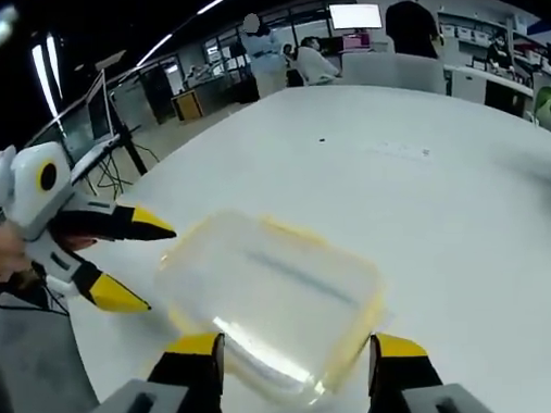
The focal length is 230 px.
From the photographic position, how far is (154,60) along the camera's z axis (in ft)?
13.502

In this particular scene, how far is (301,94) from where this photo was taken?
888 millimetres

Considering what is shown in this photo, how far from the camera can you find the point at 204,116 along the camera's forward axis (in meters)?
3.972

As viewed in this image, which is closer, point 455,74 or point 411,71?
point 411,71

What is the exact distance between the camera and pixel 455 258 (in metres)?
0.180

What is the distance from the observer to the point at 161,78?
441.6 cm

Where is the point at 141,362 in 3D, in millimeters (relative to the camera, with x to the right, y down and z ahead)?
(-152, 164, 174)

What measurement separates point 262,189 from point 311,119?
32.3cm

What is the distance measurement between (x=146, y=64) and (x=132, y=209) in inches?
235.75

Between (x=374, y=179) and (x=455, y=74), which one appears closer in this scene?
(x=374, y=179)

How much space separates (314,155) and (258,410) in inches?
15.23

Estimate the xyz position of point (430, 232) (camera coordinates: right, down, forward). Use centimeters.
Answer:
(17.6, 2.6, 21.5)

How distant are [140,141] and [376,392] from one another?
17.735ft

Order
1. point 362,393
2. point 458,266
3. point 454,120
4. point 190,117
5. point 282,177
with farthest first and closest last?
point 190,117 > point 454,120 > point 282,177 > point 458,266 > point 362,393

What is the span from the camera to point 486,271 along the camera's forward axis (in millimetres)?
153

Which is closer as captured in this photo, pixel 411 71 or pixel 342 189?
pixel 342 189

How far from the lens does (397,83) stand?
28.92 inches

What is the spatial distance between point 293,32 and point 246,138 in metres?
4.456

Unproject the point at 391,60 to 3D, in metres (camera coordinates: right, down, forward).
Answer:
(0.446, -0.605, 0.691)

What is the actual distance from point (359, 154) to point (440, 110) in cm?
41.9

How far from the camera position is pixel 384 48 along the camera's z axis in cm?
263.0

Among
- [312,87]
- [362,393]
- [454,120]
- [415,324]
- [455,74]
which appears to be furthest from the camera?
[455,74]

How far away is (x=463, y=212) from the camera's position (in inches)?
8.65
